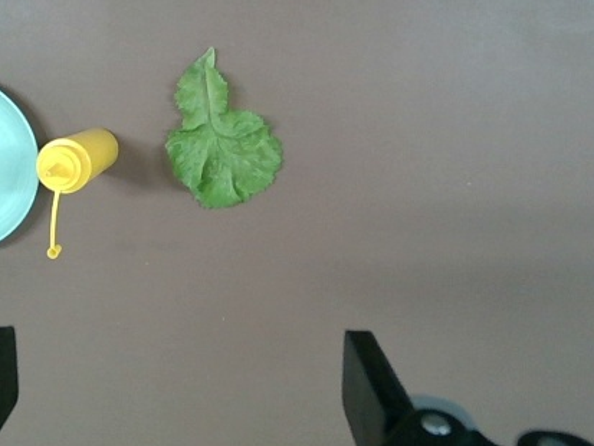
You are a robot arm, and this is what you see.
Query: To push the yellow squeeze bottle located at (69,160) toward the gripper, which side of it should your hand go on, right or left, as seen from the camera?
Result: left
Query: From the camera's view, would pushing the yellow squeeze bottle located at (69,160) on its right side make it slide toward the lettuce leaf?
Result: no
